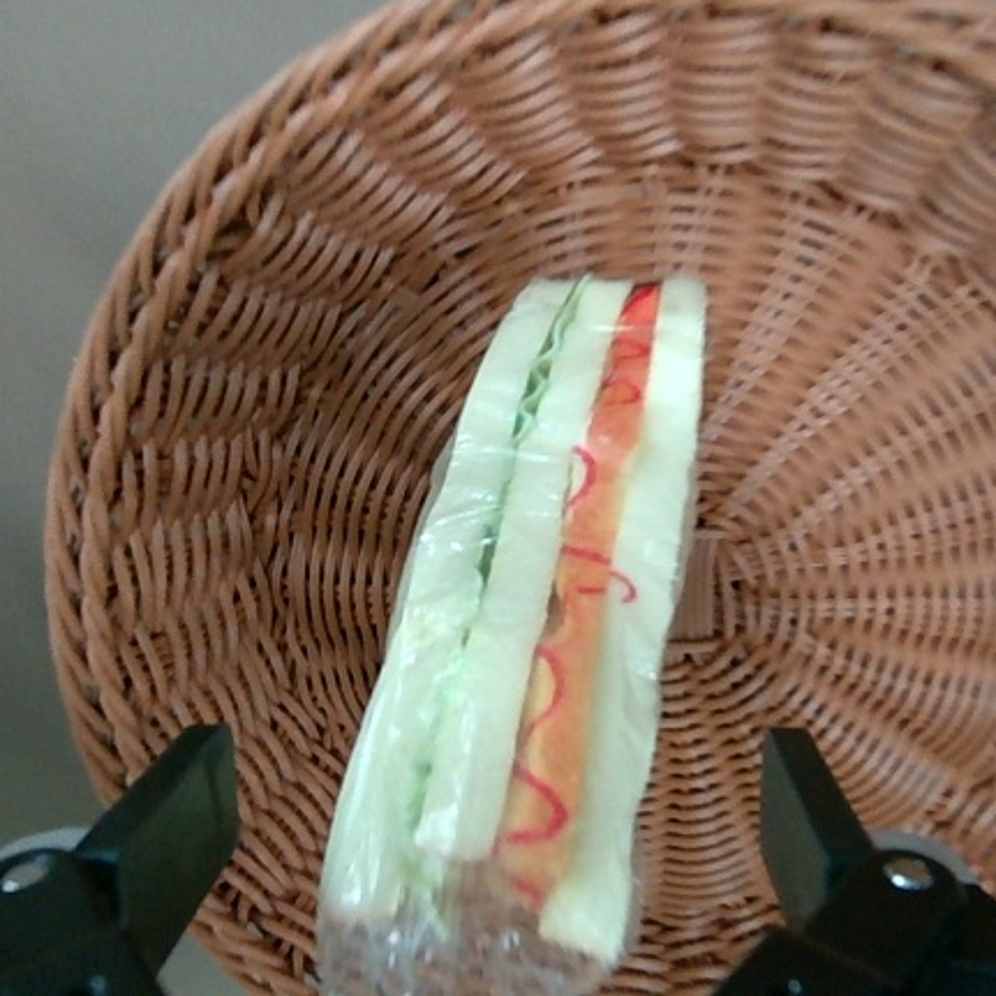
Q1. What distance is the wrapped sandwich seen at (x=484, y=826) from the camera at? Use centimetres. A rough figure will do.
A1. 14 cm.

